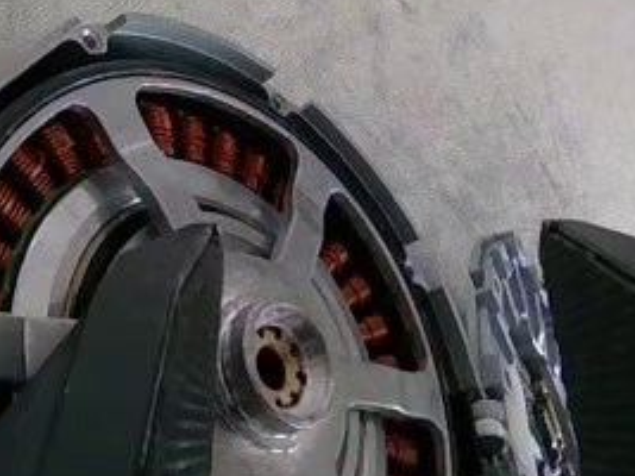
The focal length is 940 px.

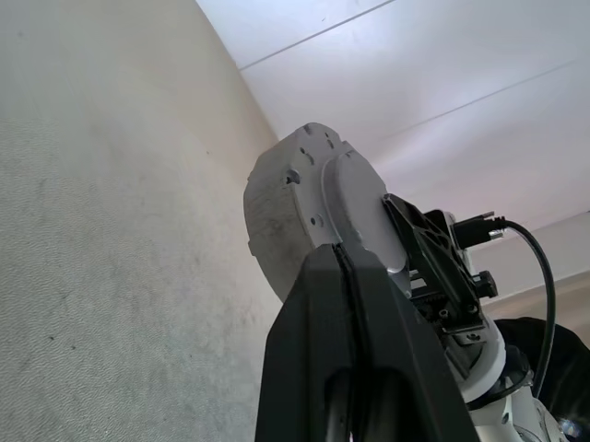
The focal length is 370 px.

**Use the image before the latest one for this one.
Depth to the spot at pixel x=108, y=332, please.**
~8.0 centimetres

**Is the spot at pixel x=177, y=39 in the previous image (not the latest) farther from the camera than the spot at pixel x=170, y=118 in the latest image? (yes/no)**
no

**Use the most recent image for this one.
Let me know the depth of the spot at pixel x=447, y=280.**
~16.1 centimetres

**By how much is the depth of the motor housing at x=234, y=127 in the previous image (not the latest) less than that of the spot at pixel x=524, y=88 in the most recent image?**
57.4 centimetres

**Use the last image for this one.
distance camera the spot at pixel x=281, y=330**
~6.6 centimetres

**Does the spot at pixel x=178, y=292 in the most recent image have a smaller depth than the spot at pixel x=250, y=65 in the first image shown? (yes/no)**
no

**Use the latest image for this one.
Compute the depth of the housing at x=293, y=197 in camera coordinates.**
~11.2 centimetres

